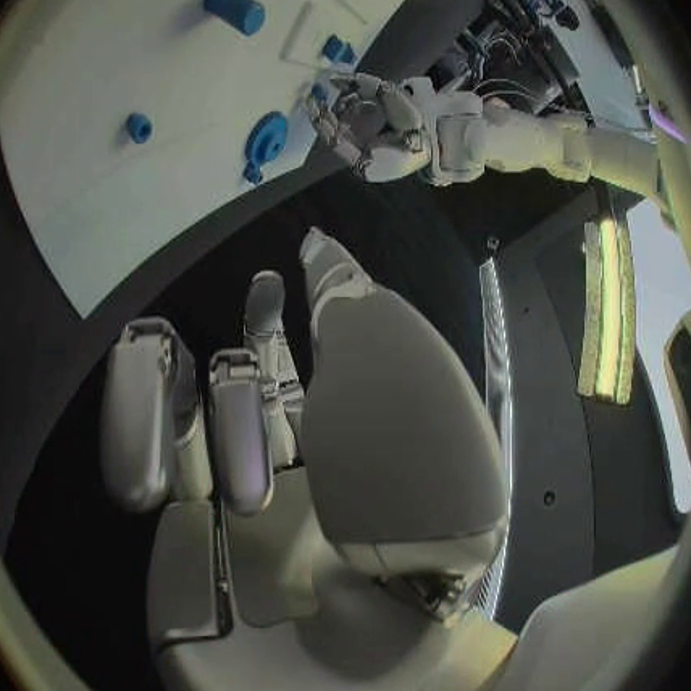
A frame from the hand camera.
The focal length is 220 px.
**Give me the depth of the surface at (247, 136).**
about 17.5cm

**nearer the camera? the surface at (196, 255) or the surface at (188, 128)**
the surface at (188, 128)

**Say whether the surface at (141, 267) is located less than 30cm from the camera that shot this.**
yes

